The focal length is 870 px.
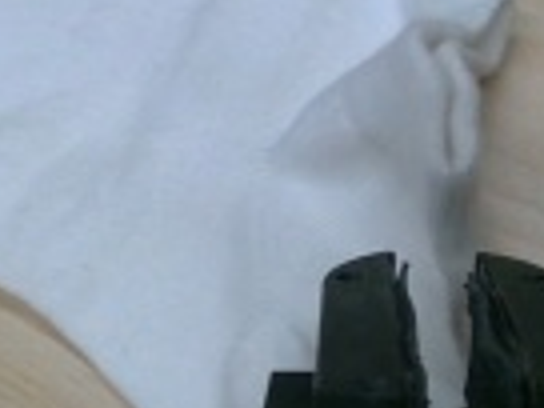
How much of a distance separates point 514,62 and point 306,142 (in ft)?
0.16

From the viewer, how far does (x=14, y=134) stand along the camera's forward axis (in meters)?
0.17

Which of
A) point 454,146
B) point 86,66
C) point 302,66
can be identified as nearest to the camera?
point 454,146

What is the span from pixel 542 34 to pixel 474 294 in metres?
0.07

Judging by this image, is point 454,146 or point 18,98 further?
point 18,98

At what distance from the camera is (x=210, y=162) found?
0.14 m

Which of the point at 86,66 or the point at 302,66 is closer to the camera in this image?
the point at 302,66

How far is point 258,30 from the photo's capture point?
15.6 cm

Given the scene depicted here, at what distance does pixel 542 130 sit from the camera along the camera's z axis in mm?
138

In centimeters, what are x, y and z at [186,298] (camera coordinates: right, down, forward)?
(-1.3, 1.5, 13.6)

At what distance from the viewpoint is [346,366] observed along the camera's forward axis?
0.07 metres

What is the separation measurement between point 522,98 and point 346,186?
0.05 m

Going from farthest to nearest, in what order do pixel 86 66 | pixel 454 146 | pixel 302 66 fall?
pixel 86 66
pixel 302 66
pixel 454 146

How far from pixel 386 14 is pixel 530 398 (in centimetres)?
9.1

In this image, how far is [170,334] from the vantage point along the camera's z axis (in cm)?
13.4

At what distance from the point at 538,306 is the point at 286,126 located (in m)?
0.07

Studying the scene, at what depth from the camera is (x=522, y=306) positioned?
81 millimetres

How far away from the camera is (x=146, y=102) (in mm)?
160

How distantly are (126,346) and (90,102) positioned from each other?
50 millimetres

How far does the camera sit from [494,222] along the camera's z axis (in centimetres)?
13.2

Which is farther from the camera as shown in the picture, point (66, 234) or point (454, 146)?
point (66, 234)

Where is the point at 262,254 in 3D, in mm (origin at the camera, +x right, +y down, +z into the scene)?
(-1, 7, 114)

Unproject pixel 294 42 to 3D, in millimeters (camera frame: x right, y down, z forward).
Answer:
(4, -27, 151)
